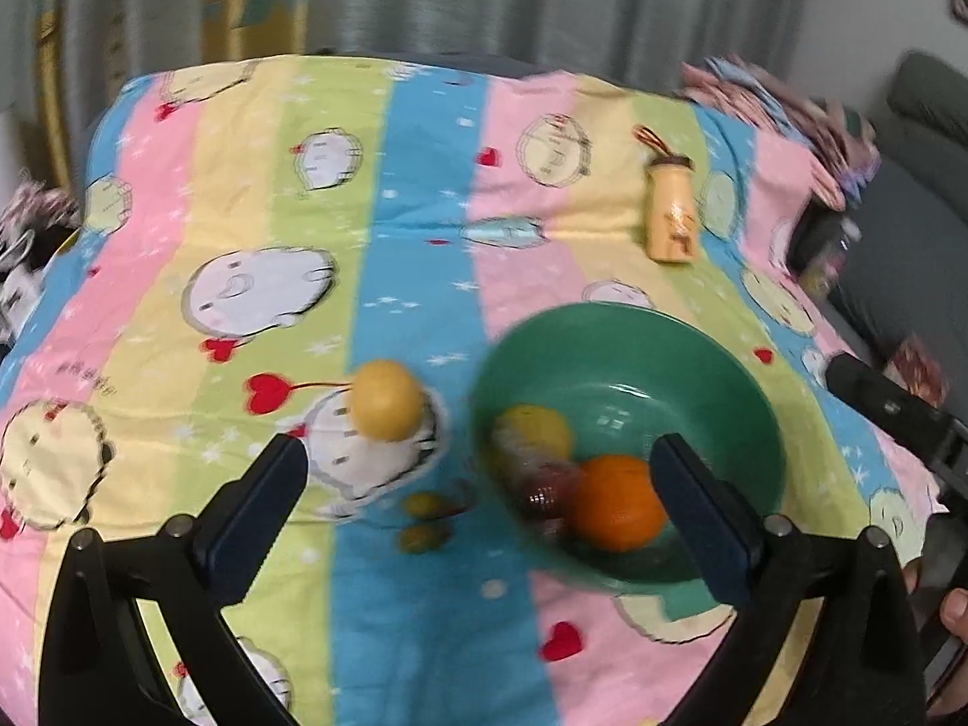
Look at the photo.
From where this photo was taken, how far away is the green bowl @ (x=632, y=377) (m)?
0.313
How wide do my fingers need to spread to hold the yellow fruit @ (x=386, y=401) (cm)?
5.1
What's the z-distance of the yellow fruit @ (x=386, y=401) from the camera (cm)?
25.6
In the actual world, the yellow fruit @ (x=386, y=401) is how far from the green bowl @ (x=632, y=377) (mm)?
191
